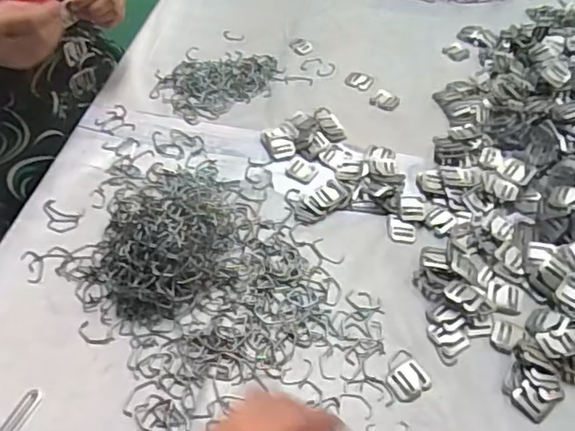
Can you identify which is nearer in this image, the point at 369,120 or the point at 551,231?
the point at 551,231

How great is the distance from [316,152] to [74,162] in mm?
292

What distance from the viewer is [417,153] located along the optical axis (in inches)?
27.25

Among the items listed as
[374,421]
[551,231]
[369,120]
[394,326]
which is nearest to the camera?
[374,421]

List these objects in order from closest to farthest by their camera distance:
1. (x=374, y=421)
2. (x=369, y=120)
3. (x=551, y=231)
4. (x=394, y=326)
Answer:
(x=374, y=421)
(x=394, y=326)
(x=551, y=231)
(x=369, y=120)

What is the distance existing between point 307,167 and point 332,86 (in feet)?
0.564

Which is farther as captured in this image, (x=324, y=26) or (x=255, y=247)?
(x=324, y=26)

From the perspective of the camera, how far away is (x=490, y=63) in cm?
78.7

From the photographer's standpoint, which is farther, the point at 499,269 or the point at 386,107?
the point at 386,107

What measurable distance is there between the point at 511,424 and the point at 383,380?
0.362 ft

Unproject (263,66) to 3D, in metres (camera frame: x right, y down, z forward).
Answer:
(-0.034, -0.214, 0.808)

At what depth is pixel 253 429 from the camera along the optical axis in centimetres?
32.8

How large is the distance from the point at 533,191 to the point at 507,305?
0.153 meters

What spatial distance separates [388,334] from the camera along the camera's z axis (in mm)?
530

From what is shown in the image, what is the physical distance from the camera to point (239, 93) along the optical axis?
76.6 centimetres

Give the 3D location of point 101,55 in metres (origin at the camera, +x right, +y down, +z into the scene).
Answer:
(-0.300, -0.258, 0.909)

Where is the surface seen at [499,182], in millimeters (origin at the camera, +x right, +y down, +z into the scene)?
(238, -37, 634)

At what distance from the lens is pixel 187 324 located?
1.749 ft

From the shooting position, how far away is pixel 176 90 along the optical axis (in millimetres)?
773

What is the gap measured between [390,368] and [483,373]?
8.3cm

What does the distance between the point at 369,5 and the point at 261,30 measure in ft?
0.619

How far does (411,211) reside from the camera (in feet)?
2.013

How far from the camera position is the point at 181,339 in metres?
0.522
